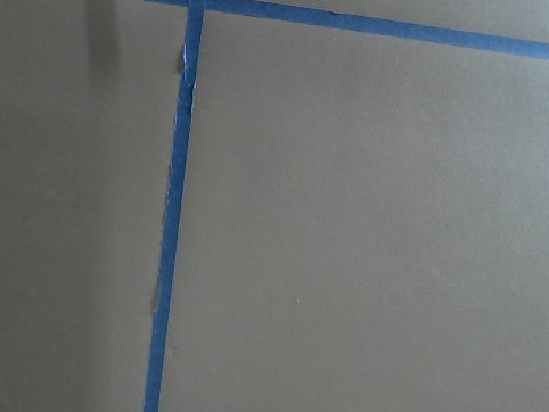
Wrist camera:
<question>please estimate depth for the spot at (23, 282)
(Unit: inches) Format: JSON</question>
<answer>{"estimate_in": 13.0}</answer>
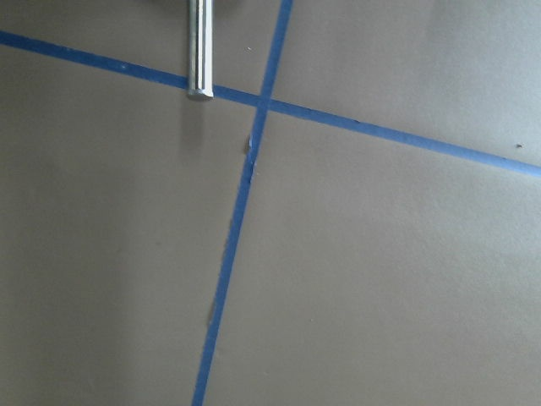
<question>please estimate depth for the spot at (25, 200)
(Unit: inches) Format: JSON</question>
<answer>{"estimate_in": 12.4}</answer>
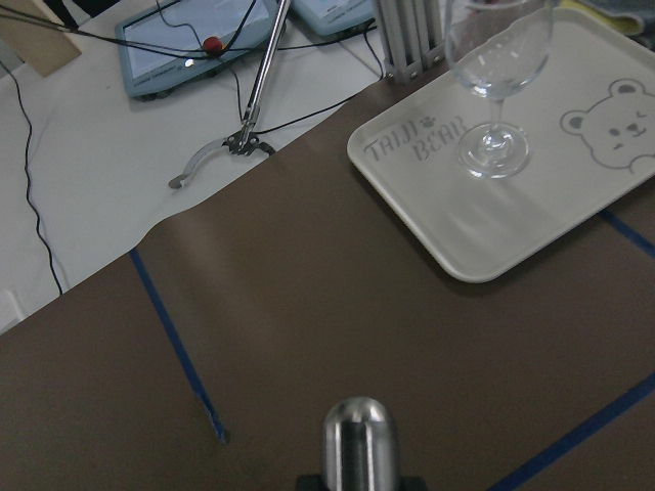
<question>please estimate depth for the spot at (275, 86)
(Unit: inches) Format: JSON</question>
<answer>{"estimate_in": 27.6}</answer>
